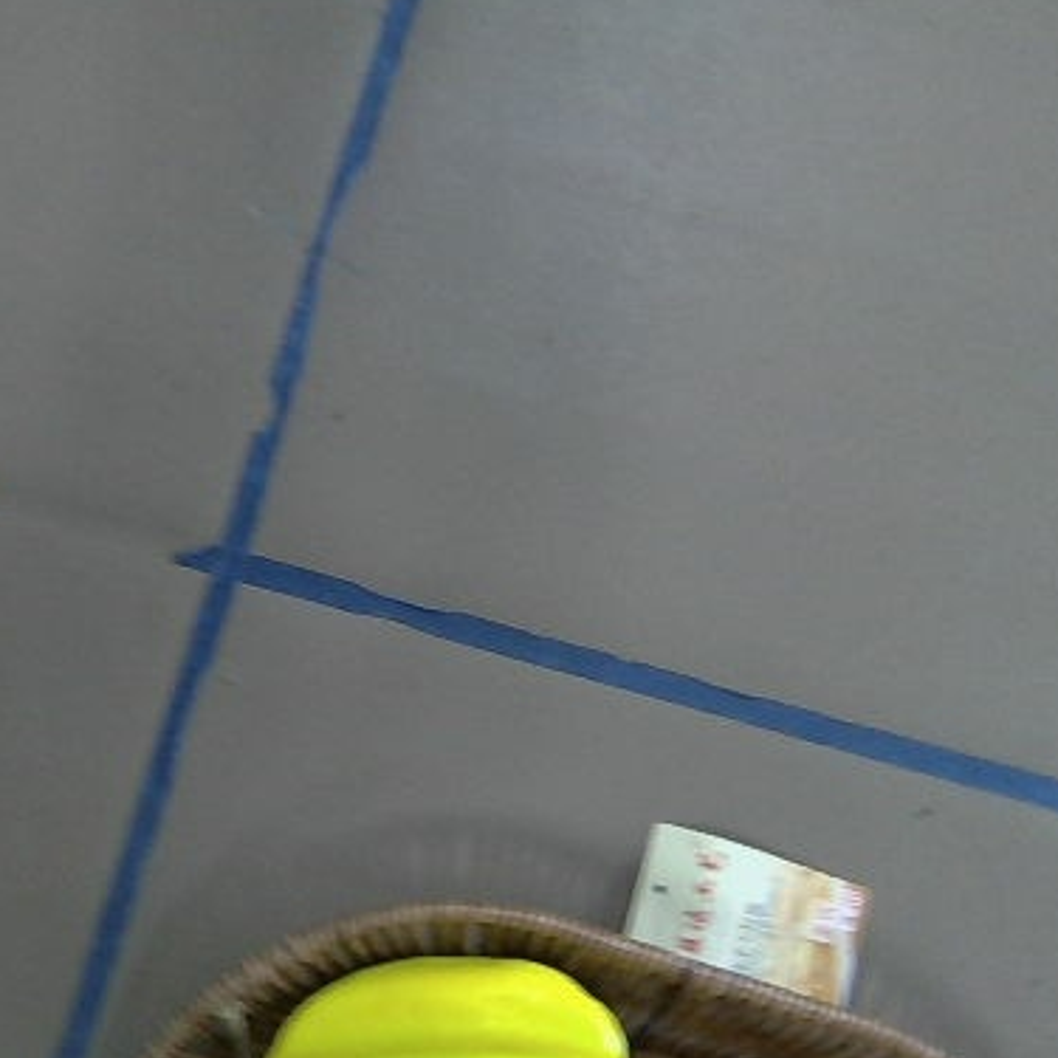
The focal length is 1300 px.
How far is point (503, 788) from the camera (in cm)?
42.9
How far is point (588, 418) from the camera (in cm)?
43.8
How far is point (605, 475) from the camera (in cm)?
43.6
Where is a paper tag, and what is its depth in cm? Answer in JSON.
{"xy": [718, 901], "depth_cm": 41.5}
